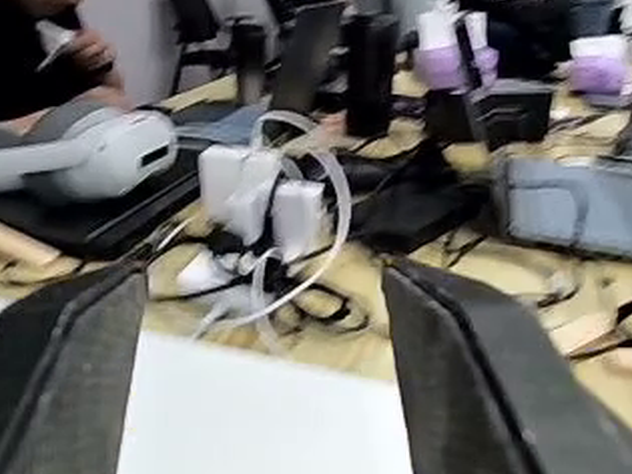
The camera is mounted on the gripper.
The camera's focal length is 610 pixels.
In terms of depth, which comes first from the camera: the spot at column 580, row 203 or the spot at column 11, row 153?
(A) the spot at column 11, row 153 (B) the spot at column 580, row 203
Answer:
A
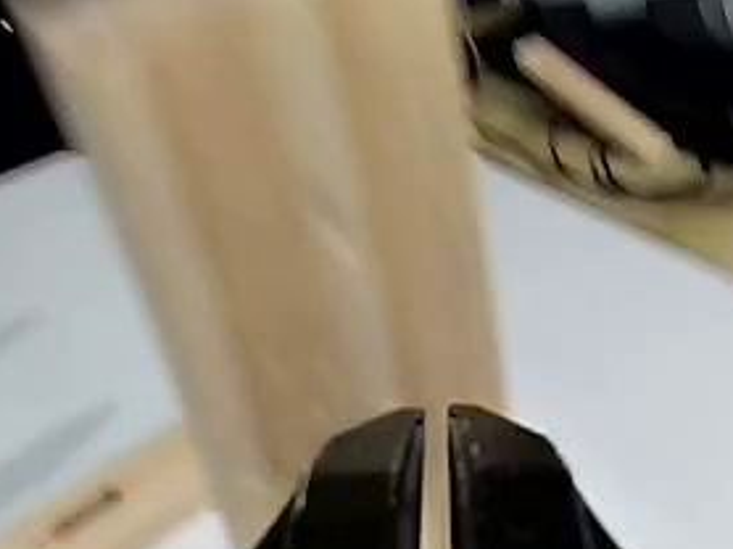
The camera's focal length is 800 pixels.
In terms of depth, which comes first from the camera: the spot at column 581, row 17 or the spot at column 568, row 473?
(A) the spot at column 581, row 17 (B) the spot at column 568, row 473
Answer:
B
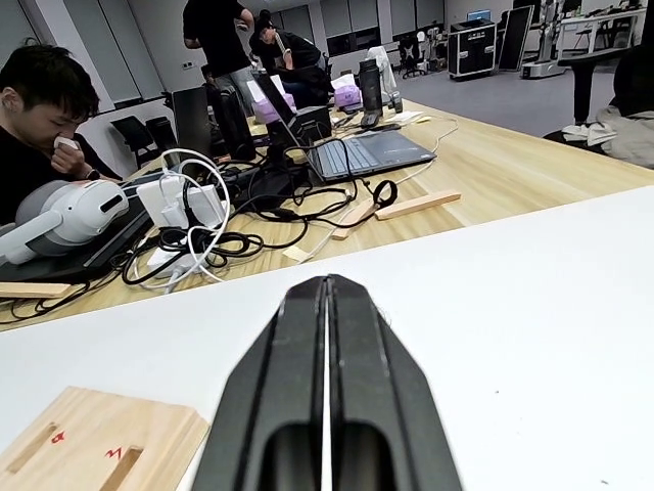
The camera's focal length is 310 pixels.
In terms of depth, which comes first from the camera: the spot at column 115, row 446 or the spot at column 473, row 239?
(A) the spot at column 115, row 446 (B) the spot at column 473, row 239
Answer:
A
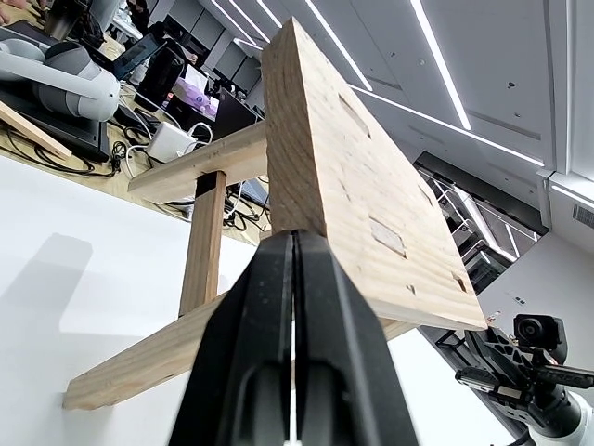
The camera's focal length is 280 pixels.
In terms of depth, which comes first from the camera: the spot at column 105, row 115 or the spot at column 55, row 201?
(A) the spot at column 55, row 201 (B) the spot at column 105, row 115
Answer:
A
